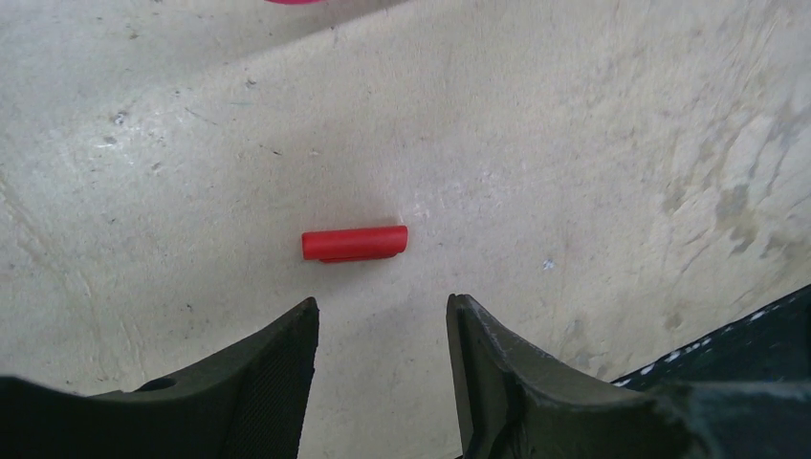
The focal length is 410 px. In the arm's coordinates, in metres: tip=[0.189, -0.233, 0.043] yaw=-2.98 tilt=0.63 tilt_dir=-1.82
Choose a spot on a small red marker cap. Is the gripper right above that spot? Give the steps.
Small red marker cap: at (359, 244)
Going straight down, the gripper lands at: (371, 269)
Error right in the picture ≈ -0.007 m
Error up in the picture ≈ 0.014 m
Picture right, in the arm's axes = (cos(yaw), sin(yaw)) = (cos(-2.98), sin(-2.98)) = (-0.987, -0.161)
Picture up, in the arm's axes = (-sin(yaw), cos(yaw)) = (0.161, -0.987)
Move = error right × picture right + error up × picture up = -0.007 × (-0.987, -0.161) + 0.014 × (0.161, -0.987) = (0.009, -0.013) m
Goal = tip + move = (0.189, -0.233) + (0.009, -0.013) = (0.198, -0.246) m
Distance to move = √(0.009² + (-0.013)²) = 0.016 m
Lined up (within 0.02 m)? 0.016 < 0.02, so yes
